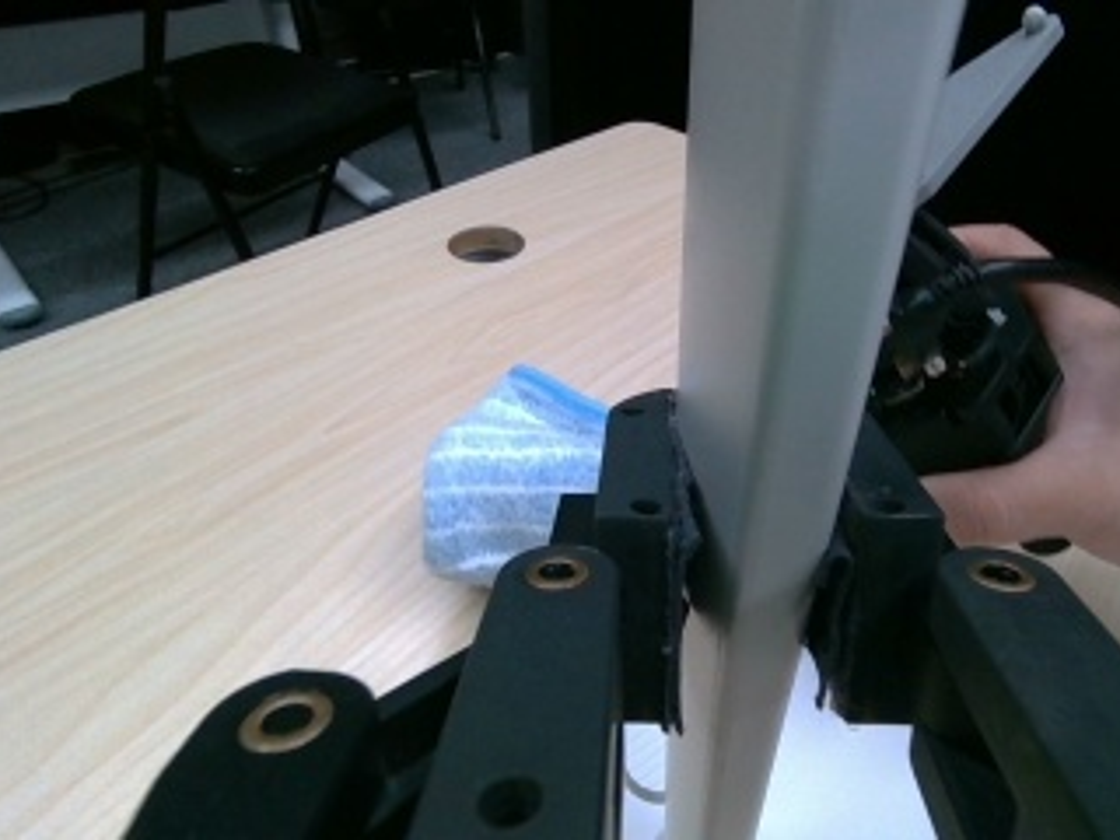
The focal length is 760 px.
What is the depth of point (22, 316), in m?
1.40
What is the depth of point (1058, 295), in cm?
22.5
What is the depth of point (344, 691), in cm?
6.0
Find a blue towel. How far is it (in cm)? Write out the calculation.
Position in the image: (516, 456)
Edge pixels: (425, 557), (586, 396)
Size in pixels = sqrt((586 - 425)^2 + (557 - 396)^2) = 228 px
True size: about 8.7 cm
Distance = focal length * true size / size in pixels = 760 * 8.7 / 228 = 29.0 cm
